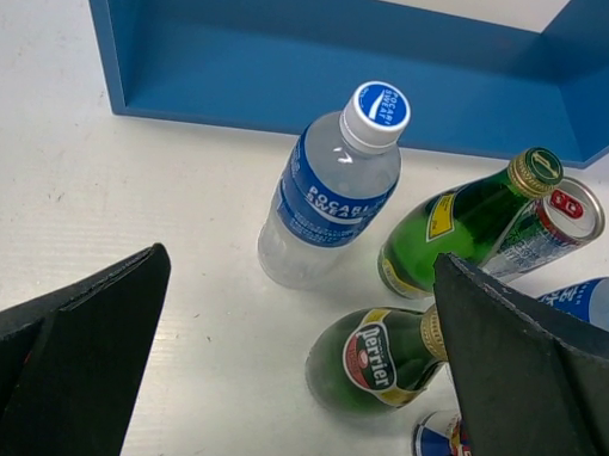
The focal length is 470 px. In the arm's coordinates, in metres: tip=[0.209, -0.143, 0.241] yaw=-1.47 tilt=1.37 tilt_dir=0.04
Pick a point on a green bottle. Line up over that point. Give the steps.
Green bottle: pixel (461, 221)
Where the gripper would land: (220, 366)
Offset right in the image ~ 0.133 m
Offset up in the image ~ 0.081 m
Image right, in the arm's axes = (cos(yaw), sin(yaw)) = (cos(-1.47), sin(-1.47)) = (0.101, -0.995)
Image up, in the arm's axes = (-sin(yaw), cos(yaw)) = (0.995, 0.101)
Move = offset right * image right + offset up * image up = 0.133 * (0.101, -0.995) + 0.081 * (0.995, 0.101) = (0.094, -0.124) m
Target = tip + move = (0.209, -0.143) + (0.094, -0.124) = (0.303, -0.267) m
Length of the move = sqrt(0.094**2 + (-0.124)**2) = 0.156 m
Lined up before the move (within 0.02 m)? 0.156 >= 0.02, so no
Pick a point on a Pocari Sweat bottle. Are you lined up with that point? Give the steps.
Pocari Sweat bottle: pixel (339, 178)
Where the gripper would land: (220, 366)
Offset right in the image ~ 0.036 m
Offset up in the image ~ 0.074 m
Image right, in the arm's axes = (cos(yaw), sin(yaw)) = (cos(-1.47), sin(-1.47)) = (0.101, -0.995)
Image up, in the arm's axes = (-sin(yaw), cos(yaw)) = (0.995, 0.101)
Move = offset right * image right + offset up * image up = 0.036 * (0.101, -0.995) + 0.074 * (0.995, 0.101) = (0.077, -0.028) m
Target = tip + move = (0.209, -0.143) + (0.077, -0.028) = (0.286, -0.171) m
Length of the move = sqrt(0.077**2 + (-0.028)**2) = 0.082 m
Lined up (within 0.02 m)? 0.082 >= 0.02, so no
